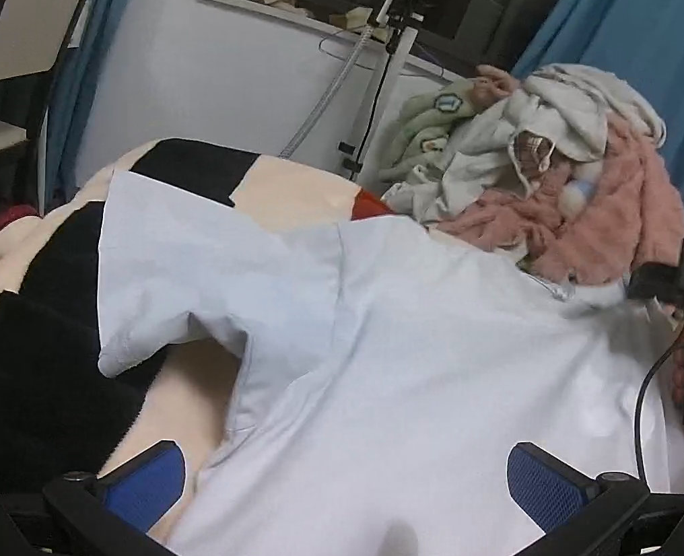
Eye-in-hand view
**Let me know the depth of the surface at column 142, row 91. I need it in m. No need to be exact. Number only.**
1.6

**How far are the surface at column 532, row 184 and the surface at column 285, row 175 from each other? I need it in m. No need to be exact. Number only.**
0.8

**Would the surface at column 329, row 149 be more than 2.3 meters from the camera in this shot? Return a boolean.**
false

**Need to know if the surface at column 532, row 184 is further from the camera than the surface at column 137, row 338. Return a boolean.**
true

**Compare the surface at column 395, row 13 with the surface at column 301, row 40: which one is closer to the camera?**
surface at column 395, row 13

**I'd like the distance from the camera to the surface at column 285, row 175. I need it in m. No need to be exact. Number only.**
0.5

